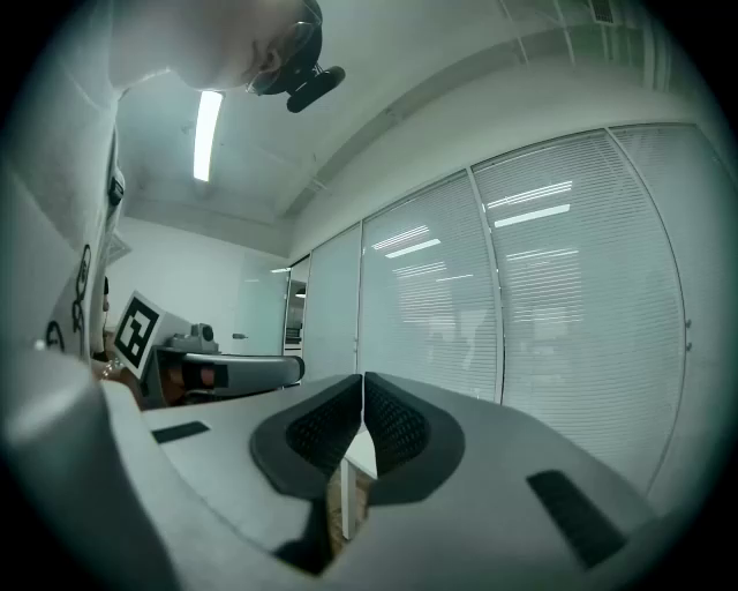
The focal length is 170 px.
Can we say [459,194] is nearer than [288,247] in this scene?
Yes

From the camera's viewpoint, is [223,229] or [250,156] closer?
[250,156]

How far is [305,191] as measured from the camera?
8.865ft

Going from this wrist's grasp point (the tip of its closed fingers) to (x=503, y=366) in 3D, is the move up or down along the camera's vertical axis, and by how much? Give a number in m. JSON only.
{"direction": "down", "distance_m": 0.310}

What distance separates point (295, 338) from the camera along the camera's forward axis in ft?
9.67

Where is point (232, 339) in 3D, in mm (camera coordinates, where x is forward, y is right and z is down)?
(2227, -2123, 732)

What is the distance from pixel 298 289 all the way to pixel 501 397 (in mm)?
3176

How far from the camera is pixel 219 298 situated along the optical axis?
2.17m

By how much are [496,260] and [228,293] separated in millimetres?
3240

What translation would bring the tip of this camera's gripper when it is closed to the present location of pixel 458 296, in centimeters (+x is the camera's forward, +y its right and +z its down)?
(85.0, 52.3, -3.2)

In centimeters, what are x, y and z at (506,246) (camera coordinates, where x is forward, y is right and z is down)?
(77.8, 73.2, -24.7)

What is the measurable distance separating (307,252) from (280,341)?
1.67 meters

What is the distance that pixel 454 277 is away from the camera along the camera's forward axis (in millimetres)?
986

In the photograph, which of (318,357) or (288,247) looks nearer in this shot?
(318,357)

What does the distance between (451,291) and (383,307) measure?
0.54 metres

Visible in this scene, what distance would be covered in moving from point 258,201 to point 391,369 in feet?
11.98

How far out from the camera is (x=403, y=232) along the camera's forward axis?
1323 millimetres

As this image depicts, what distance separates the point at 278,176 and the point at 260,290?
193.1 cm

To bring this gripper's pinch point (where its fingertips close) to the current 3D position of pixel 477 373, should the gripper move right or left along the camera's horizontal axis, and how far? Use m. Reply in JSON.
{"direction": "right", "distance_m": 0.588}

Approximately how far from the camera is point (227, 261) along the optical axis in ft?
7.58

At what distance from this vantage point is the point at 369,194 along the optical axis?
1663mm

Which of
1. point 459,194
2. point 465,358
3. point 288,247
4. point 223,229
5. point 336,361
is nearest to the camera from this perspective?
point 465,358

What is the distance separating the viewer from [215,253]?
2.18 metres

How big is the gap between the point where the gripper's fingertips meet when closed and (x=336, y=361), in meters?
1.69

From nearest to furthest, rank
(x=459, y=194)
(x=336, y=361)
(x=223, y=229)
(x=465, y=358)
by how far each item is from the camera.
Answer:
(x=465, y=358), (x=459, y=194), (x=336, y=361), (x=223, y=229)

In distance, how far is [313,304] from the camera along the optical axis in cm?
215.7

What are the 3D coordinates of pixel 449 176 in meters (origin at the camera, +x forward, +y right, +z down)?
(1.044, 0.562, -0.829)
